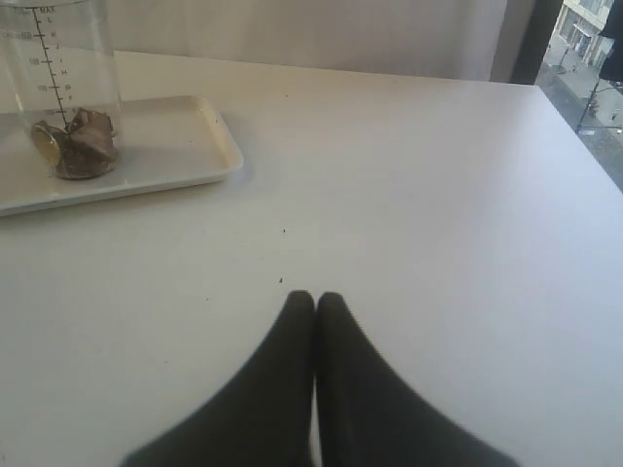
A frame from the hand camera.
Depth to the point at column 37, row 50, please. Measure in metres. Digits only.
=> 0.372
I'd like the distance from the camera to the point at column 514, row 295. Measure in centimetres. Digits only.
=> 36.4
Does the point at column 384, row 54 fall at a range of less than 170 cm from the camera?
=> yes
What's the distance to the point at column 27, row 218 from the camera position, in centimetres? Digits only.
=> 39.7
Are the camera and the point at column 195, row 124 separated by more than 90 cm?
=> no
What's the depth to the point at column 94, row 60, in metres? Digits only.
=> 0.403
